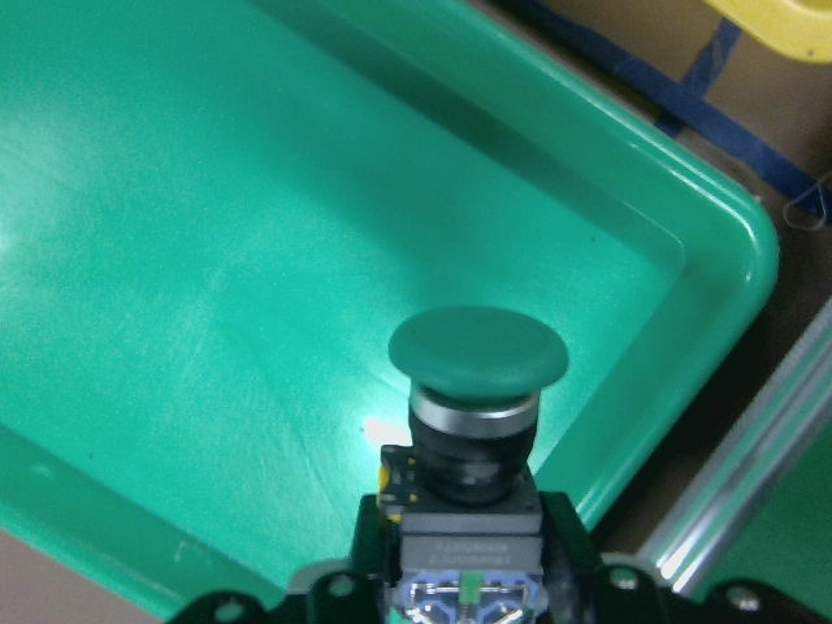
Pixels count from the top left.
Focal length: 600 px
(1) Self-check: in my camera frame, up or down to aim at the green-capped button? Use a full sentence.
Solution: In the camera picture, the vertical way to aim at the green-capped button is up.
